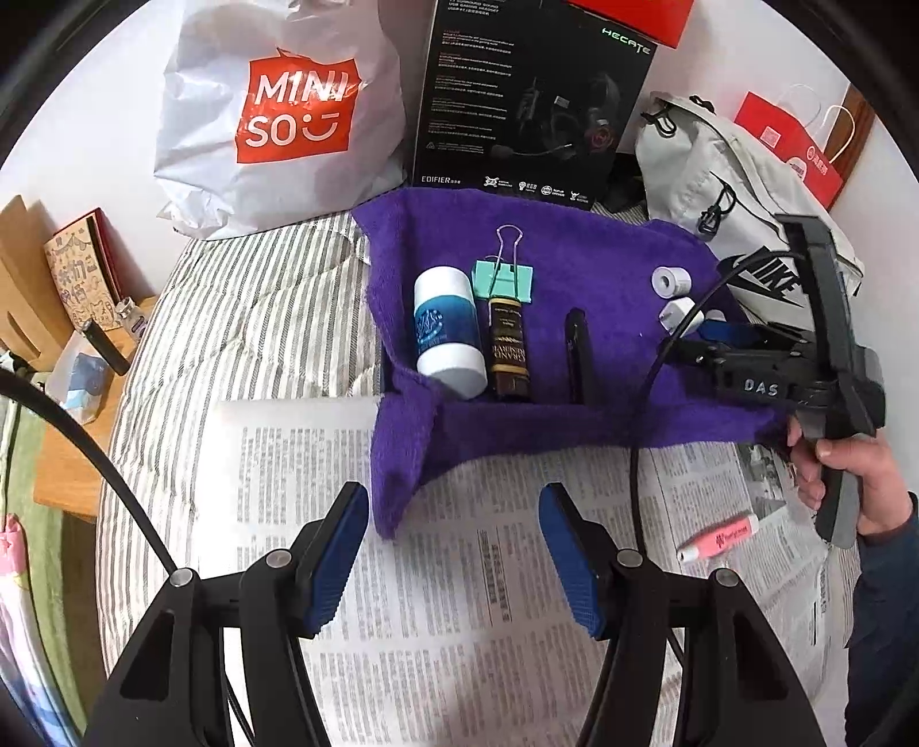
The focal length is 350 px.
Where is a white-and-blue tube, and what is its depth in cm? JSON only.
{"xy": [448, 331], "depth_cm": 17.7}
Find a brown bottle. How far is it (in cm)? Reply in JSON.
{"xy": [509, 348], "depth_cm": 20.8}
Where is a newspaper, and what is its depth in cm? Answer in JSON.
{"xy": [460, 604], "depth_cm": 14.7}
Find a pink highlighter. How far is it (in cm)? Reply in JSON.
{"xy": [718, 535], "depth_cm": 16.7}
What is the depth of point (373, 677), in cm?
12.1
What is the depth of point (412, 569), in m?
0.153
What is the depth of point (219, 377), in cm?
18.8
